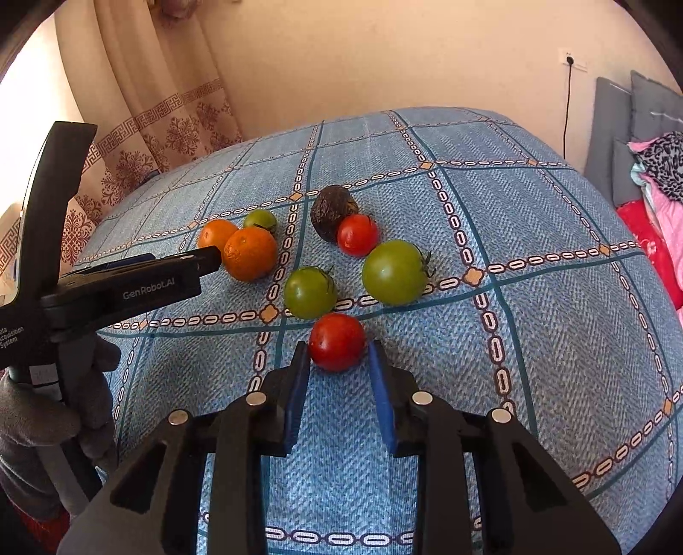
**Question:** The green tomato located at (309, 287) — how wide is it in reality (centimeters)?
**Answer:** Approximately 2.9 cm.

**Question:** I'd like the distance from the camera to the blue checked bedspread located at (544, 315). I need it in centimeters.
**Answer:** The camera is 11.0 cm from the blue checked bedspread located at (544, 315).

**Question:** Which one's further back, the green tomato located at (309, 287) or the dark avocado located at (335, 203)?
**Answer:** Farther: the dark avocado

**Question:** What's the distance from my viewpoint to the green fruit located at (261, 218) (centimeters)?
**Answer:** Around 19.6 cm.

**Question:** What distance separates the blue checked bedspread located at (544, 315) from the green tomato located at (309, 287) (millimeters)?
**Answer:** They're about 130 mm apart.

